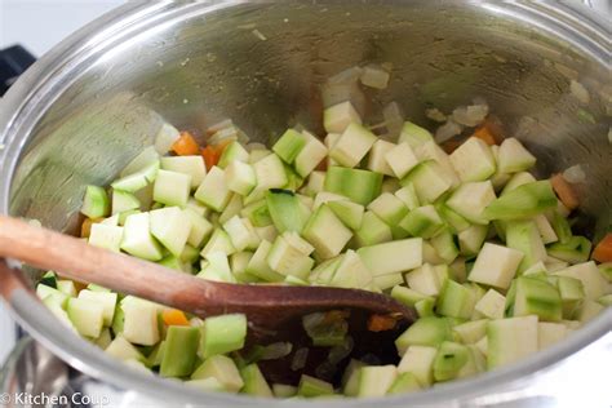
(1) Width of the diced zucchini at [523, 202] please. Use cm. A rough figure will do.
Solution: Around 1 centimetre, I'd say.
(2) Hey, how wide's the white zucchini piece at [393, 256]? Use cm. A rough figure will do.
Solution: Somewhere near 1 centimetre.
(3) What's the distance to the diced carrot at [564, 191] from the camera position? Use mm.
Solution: It's about 514 millimetres away.
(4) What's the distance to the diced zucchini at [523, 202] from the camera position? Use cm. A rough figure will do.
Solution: Around 50 centimetres.
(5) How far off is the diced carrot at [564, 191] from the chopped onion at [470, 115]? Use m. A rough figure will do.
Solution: The distance is about 0.05 metres.
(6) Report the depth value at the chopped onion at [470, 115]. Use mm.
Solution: It's 531 millimetres away.
